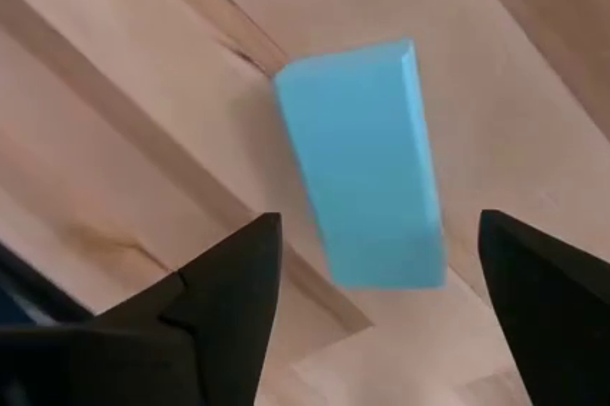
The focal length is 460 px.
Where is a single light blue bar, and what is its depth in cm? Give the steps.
Position in the image: (362, 164)
Edge pixels: (304, 182), (430, 162)
Apparent span = sqrt((430 - 304)**2 + (182 - 162)**2) = 128 px
Actual span ~ 3.1 cm
Depth = focal length * actual span / apparent span = 460 * 3.1 / 128 = 11.1 cm
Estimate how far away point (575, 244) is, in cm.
12.1
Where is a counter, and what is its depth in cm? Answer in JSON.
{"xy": [562, 51], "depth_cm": 9.9}
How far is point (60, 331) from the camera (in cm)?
3.6
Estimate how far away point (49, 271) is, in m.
0.18
